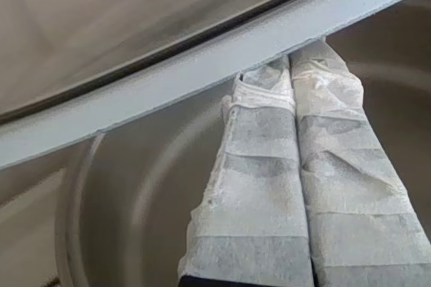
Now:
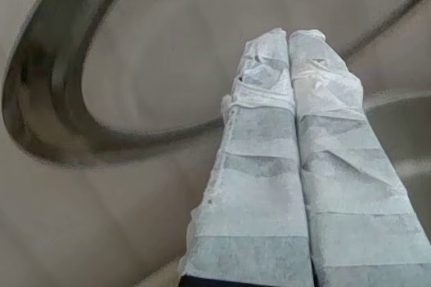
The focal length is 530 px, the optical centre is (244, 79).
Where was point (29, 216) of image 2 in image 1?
out of view
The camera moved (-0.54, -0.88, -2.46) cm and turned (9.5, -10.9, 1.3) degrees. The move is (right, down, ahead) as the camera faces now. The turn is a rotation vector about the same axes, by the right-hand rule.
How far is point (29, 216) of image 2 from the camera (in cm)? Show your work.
Match in image 1: out of view, so can't triangulate
Depth ≈ 43.3 cm
